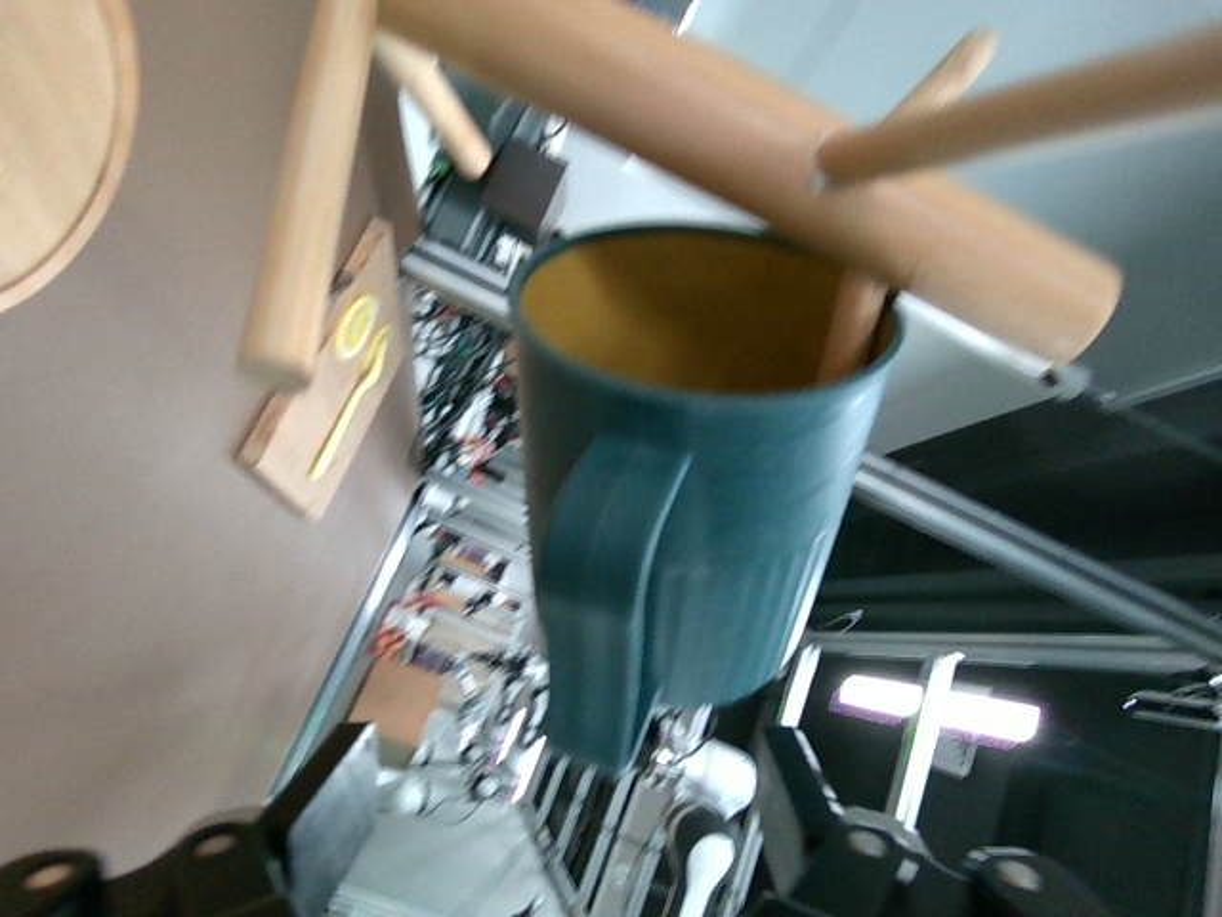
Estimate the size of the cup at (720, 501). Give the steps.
Physical size ~ 11.3 cm
Opposite edges: (698, 227), (737, 697)
Size in the image = sqrt((737 - 698)**2 + (697 - 227)**2) = 472 px
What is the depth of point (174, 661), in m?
0.649
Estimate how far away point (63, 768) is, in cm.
51.4
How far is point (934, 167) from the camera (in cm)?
11.8
